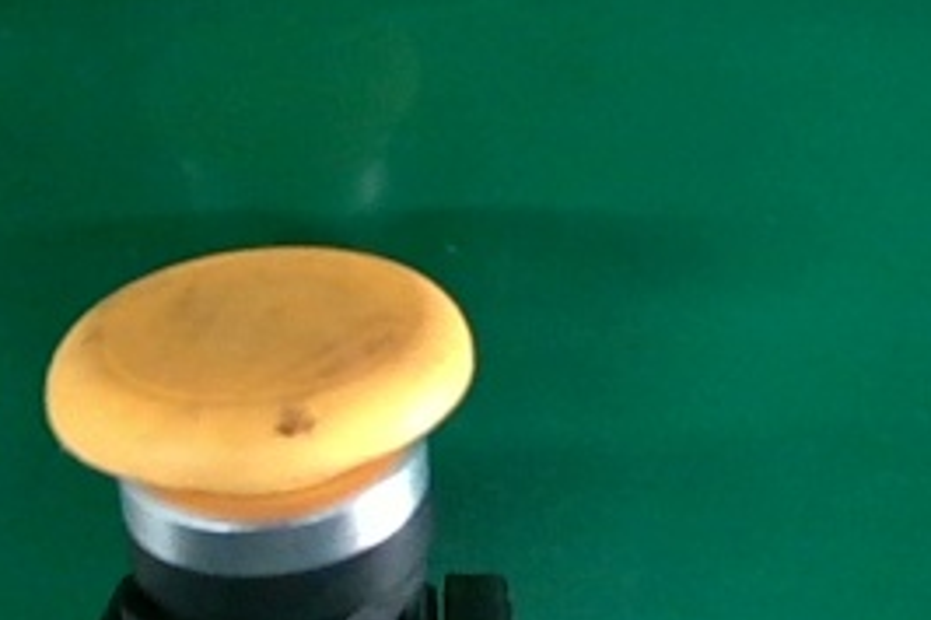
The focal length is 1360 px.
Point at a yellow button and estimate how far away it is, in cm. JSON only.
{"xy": [243, 373], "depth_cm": 12.5}
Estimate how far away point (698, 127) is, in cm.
15.3
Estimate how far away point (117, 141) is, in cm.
15.1
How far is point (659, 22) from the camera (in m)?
0.15
